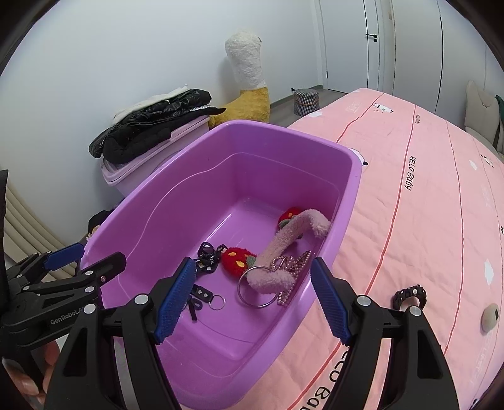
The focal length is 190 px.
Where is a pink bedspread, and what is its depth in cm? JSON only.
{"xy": [403, 207], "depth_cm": 37.6}
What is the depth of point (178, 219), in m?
0.316
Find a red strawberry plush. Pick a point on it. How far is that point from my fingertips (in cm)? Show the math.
Where the fingertips would meet: pixel (254, 268), depth ≈ 12.9 cm
Red strawberry plush: pixel (237, 259), depth ≈ 32.3 cm
Ahead = object depth − fingertip depth = 32.3 − 12.9 = 19.4 cm
Right of the fingertips ≈ -2.9 cm
Down from the fingertips ≈ 3.9 cm
Distance = √(ahead² + right² + down²) = √(19.4² + (-2.9)² + 3.9²) = 20.0 cm
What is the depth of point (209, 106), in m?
1.010
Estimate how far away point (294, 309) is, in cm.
13.1
